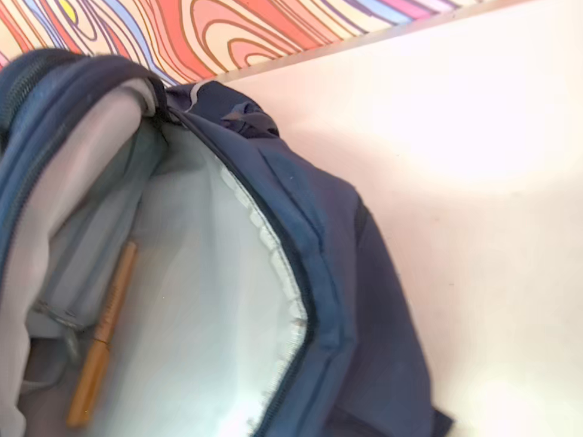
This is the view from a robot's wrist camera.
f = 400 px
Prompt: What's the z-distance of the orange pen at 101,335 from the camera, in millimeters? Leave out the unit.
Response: 276

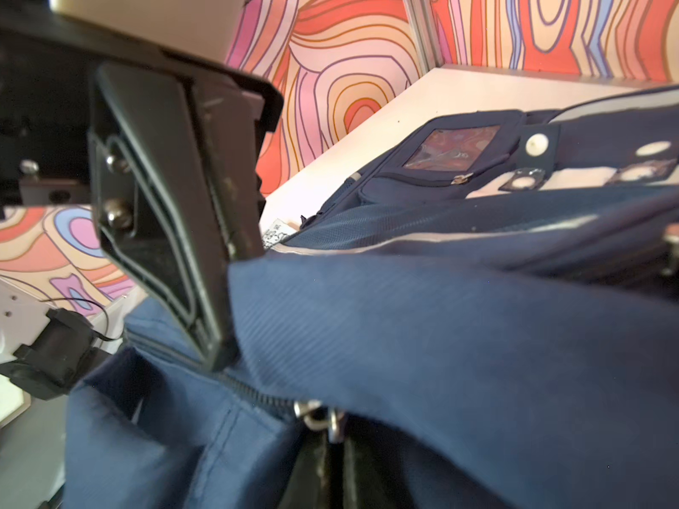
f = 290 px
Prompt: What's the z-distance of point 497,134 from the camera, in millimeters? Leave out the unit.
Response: 340

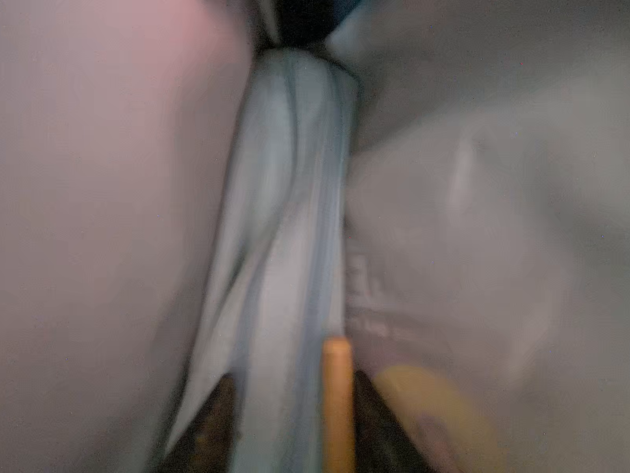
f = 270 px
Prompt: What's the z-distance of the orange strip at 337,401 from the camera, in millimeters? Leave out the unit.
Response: 83

